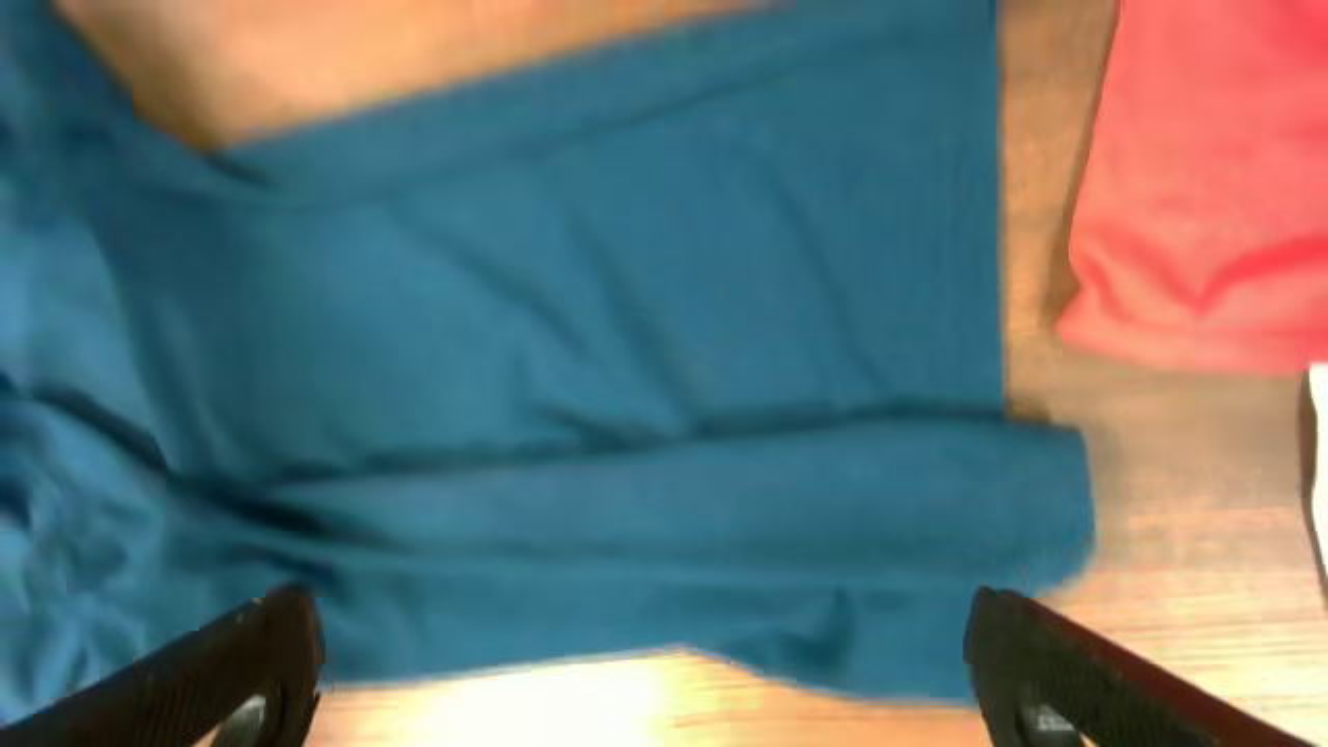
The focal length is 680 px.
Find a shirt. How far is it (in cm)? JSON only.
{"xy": [582, 355], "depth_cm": 33.4}
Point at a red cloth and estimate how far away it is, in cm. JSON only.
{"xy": [1216, 187], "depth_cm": 25.6}
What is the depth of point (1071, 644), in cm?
7.4
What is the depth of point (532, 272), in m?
0.338
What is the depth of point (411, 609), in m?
0.360
